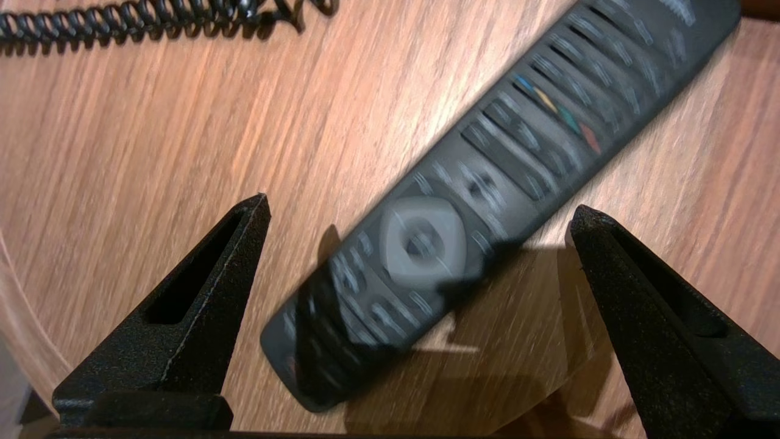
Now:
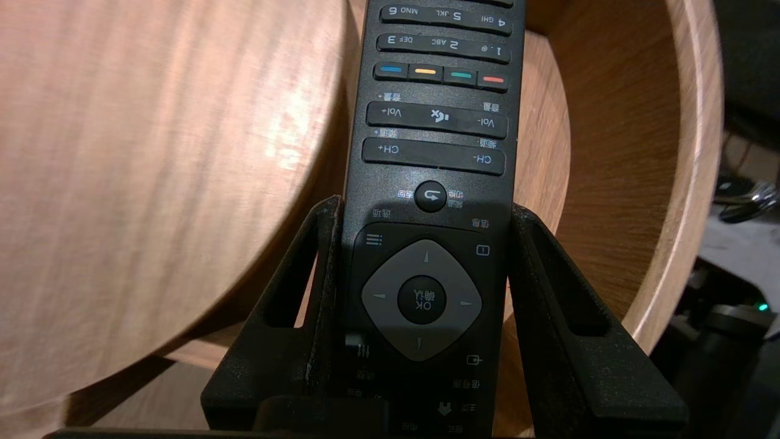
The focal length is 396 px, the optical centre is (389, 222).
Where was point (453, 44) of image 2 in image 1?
moved
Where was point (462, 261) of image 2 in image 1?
moved
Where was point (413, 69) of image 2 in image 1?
moved
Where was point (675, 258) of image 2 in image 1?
out of view
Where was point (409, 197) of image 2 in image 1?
moved
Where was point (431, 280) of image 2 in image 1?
moved
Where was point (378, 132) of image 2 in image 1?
moved
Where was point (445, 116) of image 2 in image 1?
moved
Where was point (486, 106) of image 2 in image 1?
moved
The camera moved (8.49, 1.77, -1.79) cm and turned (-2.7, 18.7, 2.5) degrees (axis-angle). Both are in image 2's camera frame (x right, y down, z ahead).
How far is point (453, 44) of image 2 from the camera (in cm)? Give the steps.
In image 1: it moved, so can't triangulate
Estimated depth ≈ 9.8 cm
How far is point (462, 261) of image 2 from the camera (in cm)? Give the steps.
In image 1: it moved, so can't triangulate
Estimated depth ≈ 9.0 cm
